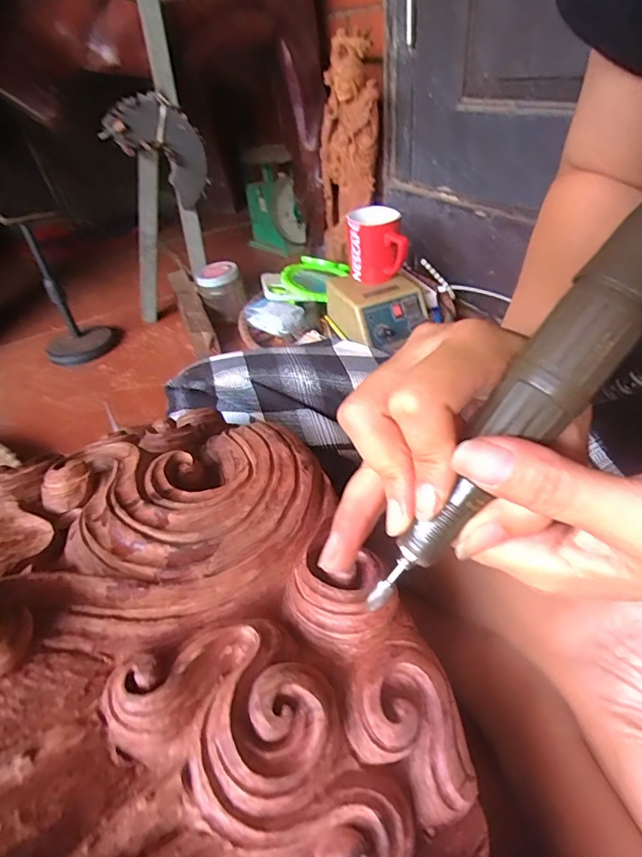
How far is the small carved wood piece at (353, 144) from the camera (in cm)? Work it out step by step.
Edge pixels: (355, 30), (342, 261)
Real size ≈ 40.6 cm
Size in the image = √((355 - 342)² + (261 - 30)²) = 231 px
Focal length ≈ 480 px
Distance = focal length · real size / size in the image = 480 · 40.6 / 231 = 84.4 cm
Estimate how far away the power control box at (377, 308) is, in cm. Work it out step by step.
Edge pixels: (326, 313), (428, 313)
Real size ≈ 15.7 cm
Size in the image = 428 - 326 = 102 px
Distance = focal length · real size / size in the image = 480 · 15.7 / 102 = 73.9 cm
